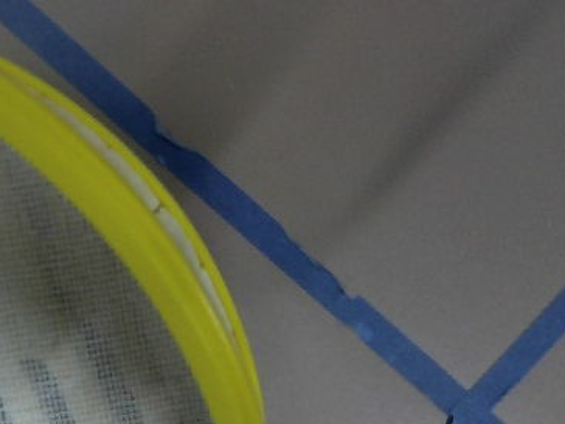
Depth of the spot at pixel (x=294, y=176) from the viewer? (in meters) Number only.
0.208
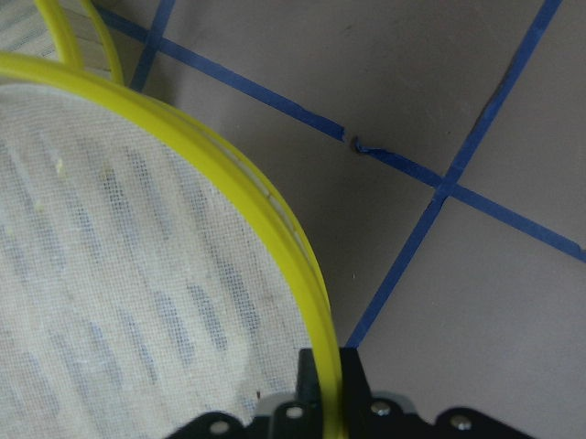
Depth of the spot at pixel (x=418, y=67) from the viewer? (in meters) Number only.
0.291
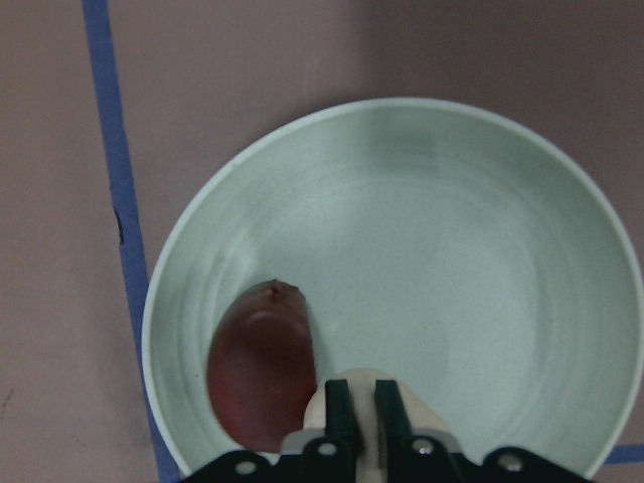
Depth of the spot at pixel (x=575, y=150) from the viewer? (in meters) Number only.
0.195
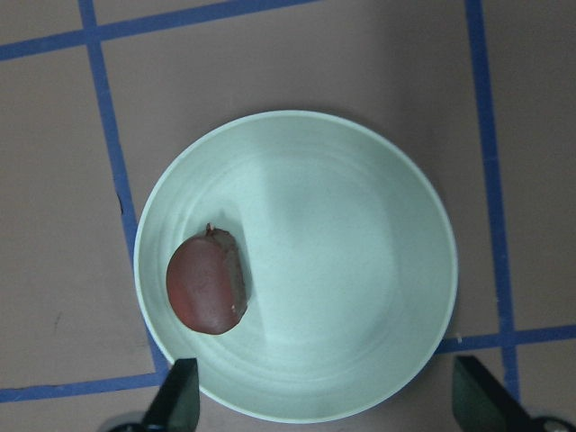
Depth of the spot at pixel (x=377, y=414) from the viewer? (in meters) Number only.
0.294
